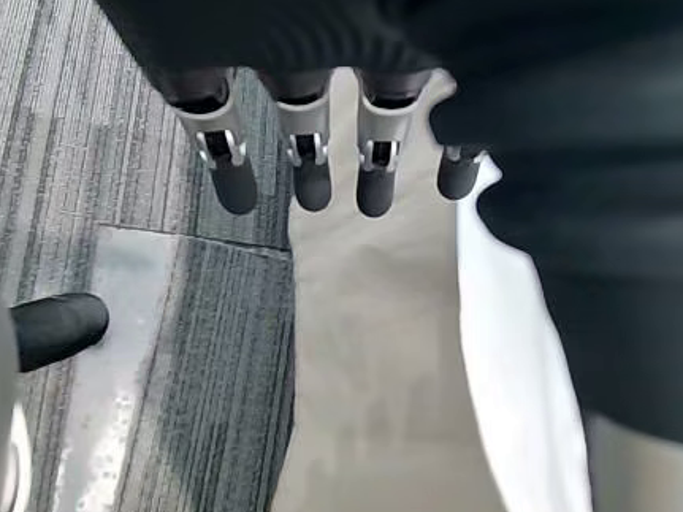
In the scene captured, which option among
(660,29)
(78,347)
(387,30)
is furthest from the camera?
(78,347)

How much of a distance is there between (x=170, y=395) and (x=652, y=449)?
507 millimetres

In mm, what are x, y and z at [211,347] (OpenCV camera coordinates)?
(-144, 101, 530)

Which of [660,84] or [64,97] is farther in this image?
[64,97]

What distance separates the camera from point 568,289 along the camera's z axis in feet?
0.22

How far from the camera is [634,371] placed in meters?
0.06

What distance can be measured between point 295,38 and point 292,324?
50.9cm

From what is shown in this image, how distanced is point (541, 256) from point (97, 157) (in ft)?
1.79

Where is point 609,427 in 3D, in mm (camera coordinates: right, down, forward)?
(38, 24, 70)

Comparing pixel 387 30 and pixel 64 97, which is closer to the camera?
pixel 387 30

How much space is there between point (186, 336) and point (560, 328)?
49.9 centimetres

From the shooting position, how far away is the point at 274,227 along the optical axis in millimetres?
584

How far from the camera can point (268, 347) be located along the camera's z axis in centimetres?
55.4

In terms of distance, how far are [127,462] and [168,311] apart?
0.15 metres

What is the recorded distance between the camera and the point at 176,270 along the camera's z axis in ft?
1.73

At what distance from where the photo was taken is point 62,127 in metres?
0.50

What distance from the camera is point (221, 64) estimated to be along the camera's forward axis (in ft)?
0.30

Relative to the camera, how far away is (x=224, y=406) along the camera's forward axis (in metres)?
0.53

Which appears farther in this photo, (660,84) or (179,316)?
(179,316)

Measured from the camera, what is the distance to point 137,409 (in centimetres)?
49.4

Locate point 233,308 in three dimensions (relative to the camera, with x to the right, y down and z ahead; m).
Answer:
(-0.123, 0.059, 0.547)

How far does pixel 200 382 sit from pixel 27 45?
0.41 m

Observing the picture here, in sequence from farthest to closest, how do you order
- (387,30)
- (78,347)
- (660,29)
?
(78,347) → (387,30) → (660,29)
